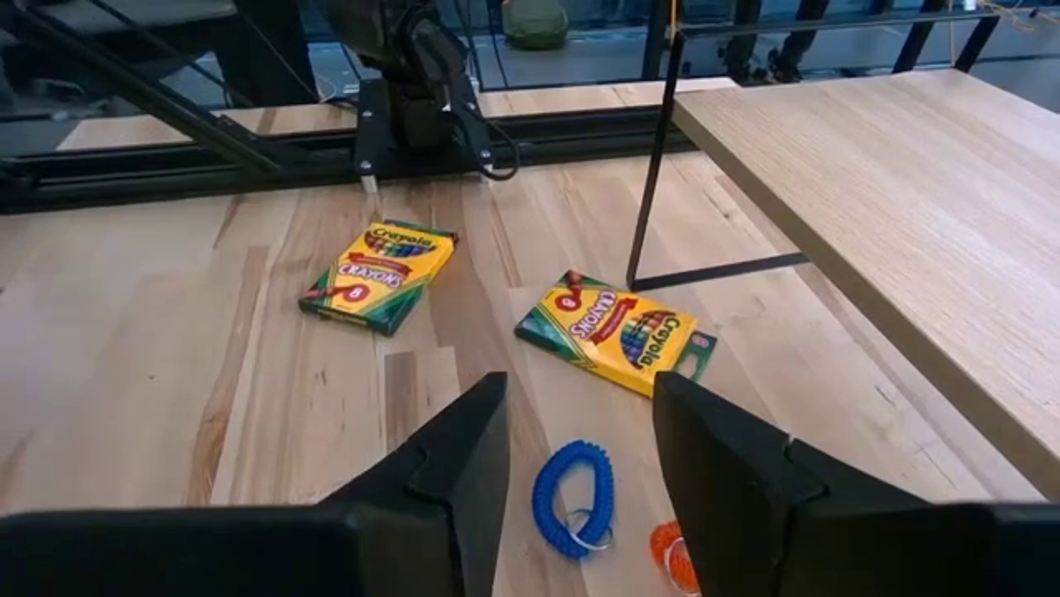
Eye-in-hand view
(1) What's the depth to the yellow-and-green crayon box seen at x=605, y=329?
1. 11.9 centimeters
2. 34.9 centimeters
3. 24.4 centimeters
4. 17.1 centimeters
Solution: 2
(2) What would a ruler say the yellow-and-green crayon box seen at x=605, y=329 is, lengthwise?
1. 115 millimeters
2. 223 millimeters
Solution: 1
